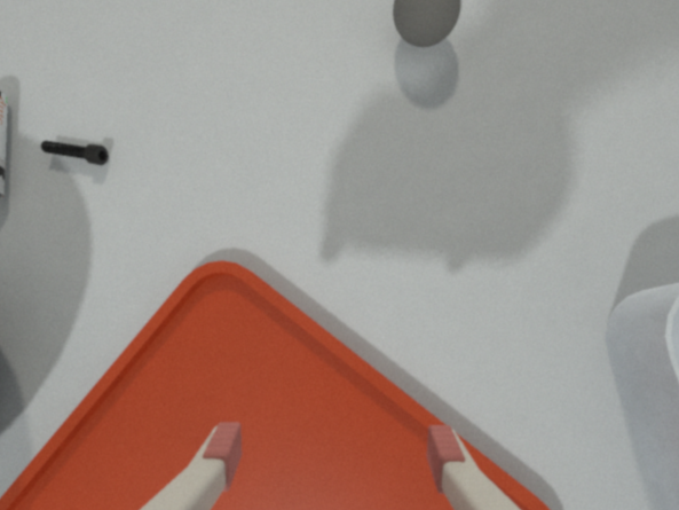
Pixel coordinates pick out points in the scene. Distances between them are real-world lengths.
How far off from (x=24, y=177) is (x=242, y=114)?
146mm

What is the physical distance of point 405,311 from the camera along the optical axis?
21.4 cm

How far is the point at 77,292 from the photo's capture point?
0.23 meters

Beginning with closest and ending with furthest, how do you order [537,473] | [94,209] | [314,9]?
[537,473] < [94,209] < [314,9]

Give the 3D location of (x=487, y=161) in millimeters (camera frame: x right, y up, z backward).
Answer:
(88, 56, -231)

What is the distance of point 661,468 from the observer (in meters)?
0.18

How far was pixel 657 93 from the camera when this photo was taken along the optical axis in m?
0.23

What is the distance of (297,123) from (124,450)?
0.21 meters

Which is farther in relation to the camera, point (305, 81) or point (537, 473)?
point (305, 81)

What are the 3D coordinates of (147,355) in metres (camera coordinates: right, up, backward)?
(-0.108, -0.057, -0.216)

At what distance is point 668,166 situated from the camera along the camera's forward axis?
221 millimetres

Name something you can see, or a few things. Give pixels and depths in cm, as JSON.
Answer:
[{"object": "ball", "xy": [426, 14], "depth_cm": 21.9}, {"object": "bolt", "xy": [77, 151], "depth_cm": 24.2}]

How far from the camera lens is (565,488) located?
18.8 cm

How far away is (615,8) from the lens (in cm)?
24.7

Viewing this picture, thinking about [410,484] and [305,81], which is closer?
[410,484]

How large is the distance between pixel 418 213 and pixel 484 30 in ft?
0.43

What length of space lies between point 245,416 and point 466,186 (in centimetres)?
18.0

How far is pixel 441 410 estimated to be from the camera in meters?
0.20
